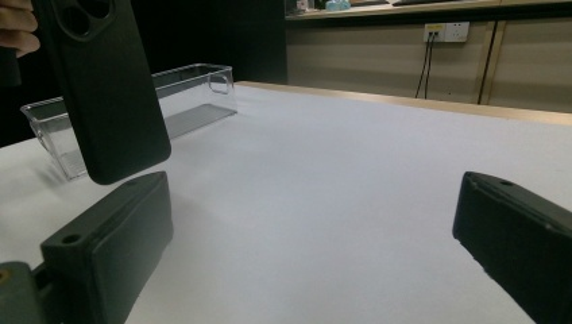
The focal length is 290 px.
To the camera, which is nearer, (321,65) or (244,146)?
(244,146)

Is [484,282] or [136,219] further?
[484,282]

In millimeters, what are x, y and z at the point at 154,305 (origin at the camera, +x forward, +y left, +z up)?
(180, 80, -88)

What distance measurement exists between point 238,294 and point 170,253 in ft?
0.228

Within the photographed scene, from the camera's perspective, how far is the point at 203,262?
0.207m

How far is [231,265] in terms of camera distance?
0.202 metres

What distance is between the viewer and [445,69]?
1.375 meters

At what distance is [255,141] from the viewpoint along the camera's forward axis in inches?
14.89

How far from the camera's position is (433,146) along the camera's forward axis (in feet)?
1.027

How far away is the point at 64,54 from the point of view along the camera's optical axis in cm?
18.8

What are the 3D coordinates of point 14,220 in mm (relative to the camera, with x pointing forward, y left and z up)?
(277, 258, -55)

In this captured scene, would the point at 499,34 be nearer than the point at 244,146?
No

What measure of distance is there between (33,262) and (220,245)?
147mm

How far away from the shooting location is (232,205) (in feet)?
0.861

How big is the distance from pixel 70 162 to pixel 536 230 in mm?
403

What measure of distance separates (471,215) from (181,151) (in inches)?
13.62

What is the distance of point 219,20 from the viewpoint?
3.804ft

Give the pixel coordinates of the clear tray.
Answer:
[162, 101]
